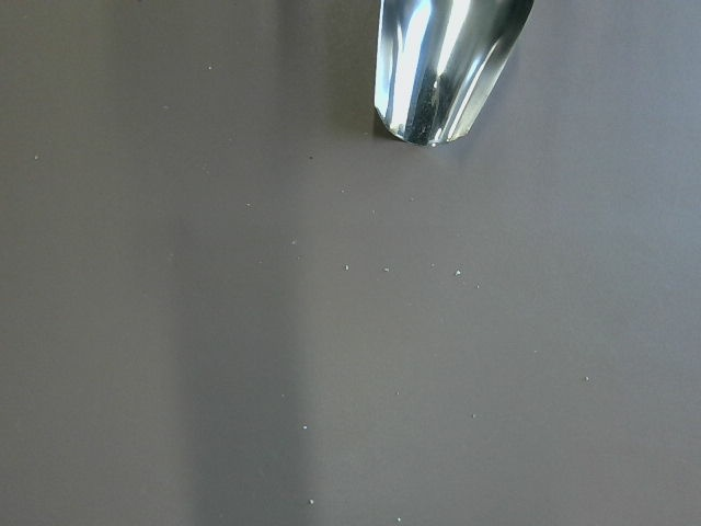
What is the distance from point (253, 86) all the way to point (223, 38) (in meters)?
0.040

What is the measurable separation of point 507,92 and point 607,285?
15.7 cm

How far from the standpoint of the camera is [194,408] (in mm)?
377

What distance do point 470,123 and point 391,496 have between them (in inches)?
10.88

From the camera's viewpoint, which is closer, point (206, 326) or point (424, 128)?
point (424, 128)

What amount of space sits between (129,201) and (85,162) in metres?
0.043

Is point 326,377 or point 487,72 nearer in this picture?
point 487,72

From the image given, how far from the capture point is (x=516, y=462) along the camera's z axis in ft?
1.228

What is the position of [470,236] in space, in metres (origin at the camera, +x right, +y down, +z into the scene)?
(0.086, -0.018, 0.368)

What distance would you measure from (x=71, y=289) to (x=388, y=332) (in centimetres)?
23.6

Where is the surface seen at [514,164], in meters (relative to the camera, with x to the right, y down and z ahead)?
(0.117, -0.070, 0.365)

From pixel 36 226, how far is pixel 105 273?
0.062 meters

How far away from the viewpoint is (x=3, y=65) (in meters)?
0.370

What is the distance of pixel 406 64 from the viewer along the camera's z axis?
344 mm

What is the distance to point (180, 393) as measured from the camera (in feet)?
1.236

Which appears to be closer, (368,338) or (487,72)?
(487,72)

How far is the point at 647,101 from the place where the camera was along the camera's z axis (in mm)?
361

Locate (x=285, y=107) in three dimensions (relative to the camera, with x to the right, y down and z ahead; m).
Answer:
(-0.048, -0.111, 0.367)

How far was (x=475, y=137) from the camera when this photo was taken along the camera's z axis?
36.5 cm

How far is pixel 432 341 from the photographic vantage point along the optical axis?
372mm

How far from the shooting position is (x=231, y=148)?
369mm
